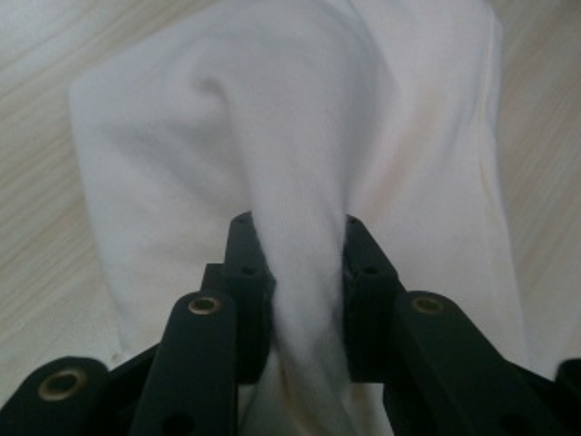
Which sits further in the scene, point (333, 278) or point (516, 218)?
point (516, 218)

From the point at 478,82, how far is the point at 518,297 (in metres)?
0.092

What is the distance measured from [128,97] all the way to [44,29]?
7.8cm

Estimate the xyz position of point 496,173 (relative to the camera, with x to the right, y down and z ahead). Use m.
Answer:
(0.085, -0.018, 0.170)

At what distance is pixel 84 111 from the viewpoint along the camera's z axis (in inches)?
6.08

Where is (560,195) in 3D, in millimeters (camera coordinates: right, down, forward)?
(120, -10, 187)

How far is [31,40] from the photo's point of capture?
179 millimetres

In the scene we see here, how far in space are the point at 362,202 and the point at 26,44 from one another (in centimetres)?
17.4

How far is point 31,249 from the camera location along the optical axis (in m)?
0.145

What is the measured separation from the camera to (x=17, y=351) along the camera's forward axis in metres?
0.132

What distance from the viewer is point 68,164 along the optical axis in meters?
0.159

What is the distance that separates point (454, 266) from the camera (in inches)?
5.88

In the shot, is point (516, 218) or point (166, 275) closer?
point (166, 275)

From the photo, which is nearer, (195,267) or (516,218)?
(195,267)

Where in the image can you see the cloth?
[304,182]

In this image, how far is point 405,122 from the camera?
0.564 ft

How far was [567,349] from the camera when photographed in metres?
0.162

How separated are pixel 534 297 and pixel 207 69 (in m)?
0.159
